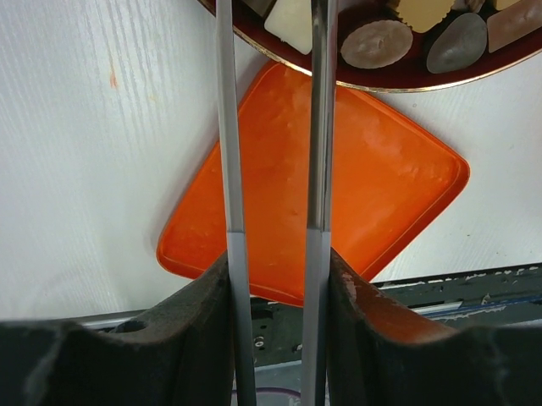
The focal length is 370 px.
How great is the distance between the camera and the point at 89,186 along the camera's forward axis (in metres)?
0.234

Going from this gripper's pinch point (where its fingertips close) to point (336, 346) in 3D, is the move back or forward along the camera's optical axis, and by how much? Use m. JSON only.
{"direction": "back", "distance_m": 0.058}

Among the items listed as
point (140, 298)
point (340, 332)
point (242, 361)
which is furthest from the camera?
point (140, 298)

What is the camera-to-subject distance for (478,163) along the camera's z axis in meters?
0.280

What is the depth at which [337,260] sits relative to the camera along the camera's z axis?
12.1 cm

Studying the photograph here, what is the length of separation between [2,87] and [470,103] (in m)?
0.278

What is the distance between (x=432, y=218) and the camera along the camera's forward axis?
29.6 cm

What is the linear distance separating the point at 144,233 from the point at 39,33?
136 millimetres

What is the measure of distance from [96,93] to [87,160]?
4.4 cm

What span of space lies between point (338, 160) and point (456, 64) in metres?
0.090

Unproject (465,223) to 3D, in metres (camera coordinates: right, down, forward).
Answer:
(0.176, 0.019, 0.324)

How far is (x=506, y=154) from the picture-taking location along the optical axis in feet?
0.916

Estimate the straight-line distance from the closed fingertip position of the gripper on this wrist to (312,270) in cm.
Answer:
4.5

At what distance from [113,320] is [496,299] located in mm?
420

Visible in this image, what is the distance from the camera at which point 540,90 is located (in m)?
0.247

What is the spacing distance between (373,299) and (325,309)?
0.065ft

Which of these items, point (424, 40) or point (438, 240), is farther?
point (438, 240)

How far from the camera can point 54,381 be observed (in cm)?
3.2

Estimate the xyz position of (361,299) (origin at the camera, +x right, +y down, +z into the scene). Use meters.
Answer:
(0.022, 0.024, 0.089)

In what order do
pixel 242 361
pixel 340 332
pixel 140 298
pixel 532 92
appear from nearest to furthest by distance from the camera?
pixel 340 332 → pixel 242 361 → pixel 532 92 → pixel 140 298

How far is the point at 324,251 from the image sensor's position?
0.343 feet

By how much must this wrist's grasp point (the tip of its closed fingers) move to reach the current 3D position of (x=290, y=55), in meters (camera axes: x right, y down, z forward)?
(0.006, -0.092, 0.030)

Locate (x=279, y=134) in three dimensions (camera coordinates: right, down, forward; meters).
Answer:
(0.006, -0.043, 0.231)

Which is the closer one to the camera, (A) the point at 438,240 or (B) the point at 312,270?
(B) the point at 312,270

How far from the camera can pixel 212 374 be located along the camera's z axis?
77 mm

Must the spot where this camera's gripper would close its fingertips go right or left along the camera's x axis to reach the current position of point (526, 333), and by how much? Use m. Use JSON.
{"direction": "right", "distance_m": 0.020}

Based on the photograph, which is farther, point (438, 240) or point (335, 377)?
point (438, 240)
